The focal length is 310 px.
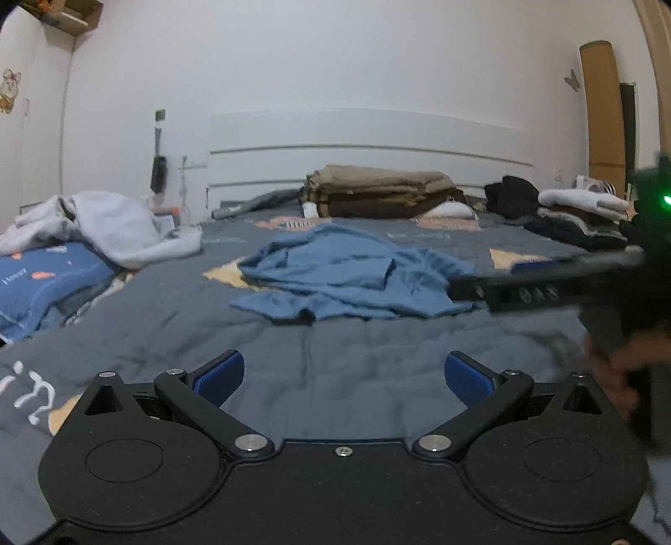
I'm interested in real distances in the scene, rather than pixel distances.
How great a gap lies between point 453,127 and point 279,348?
146.9 cm

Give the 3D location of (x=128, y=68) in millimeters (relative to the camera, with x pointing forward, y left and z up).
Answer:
(1127, 1185, 1148)

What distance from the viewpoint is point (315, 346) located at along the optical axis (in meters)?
0.282

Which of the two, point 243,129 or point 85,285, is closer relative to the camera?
point 85,285

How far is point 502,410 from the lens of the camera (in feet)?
0.225

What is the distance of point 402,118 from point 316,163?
46.6 cm

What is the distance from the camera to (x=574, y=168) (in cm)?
149.7

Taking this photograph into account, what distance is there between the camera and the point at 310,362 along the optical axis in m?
0.257

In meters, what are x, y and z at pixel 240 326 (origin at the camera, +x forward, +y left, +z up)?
(0.310, 0.107, -0.052)

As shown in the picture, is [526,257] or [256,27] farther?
[256,27]

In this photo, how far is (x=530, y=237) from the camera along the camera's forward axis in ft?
2.972

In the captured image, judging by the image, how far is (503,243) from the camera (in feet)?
2.564

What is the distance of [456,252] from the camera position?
25.80 inches

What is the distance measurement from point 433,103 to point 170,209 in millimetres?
1407

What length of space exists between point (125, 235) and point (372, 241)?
544 mm

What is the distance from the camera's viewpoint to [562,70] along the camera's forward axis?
52.14 inches

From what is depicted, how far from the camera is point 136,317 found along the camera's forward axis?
12.24 inches

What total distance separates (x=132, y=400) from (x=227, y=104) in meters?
1.565

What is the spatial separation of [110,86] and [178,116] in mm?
563

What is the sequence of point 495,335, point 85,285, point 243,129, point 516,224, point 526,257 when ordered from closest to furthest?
1. point 495,335
2. point 85,285
3. point 526,257
4. point 516,224
5. point 243,129

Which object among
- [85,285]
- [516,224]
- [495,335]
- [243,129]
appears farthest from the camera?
[243,129]

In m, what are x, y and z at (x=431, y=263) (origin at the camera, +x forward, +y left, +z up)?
(0.428, -0.122, 0.018)

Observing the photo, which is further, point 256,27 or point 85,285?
point 256,27
